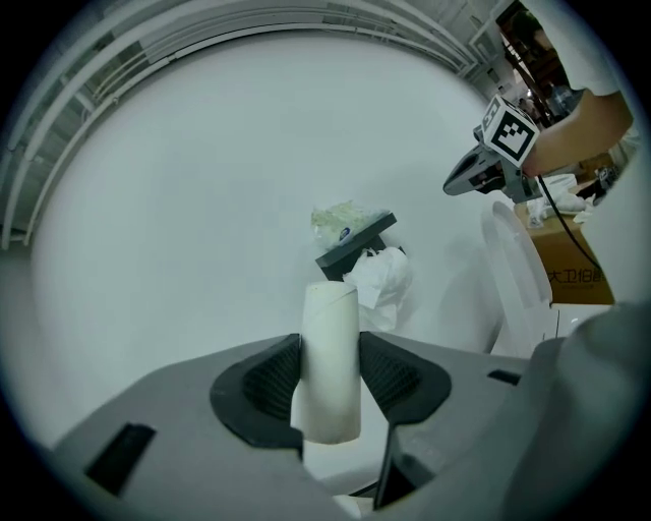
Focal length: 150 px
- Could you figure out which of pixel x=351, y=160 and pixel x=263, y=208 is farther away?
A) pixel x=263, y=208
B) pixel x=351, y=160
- B
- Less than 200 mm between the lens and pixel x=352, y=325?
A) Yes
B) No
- A
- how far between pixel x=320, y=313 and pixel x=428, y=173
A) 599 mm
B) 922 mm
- A
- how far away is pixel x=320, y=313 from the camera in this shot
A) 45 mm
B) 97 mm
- B
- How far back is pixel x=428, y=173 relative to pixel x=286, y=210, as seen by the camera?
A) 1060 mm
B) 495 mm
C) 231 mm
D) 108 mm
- D
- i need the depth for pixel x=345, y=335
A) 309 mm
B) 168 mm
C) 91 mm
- C
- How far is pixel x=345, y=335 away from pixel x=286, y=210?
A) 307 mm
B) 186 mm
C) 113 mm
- A
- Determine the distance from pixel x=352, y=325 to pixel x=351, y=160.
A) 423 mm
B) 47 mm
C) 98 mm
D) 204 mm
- A
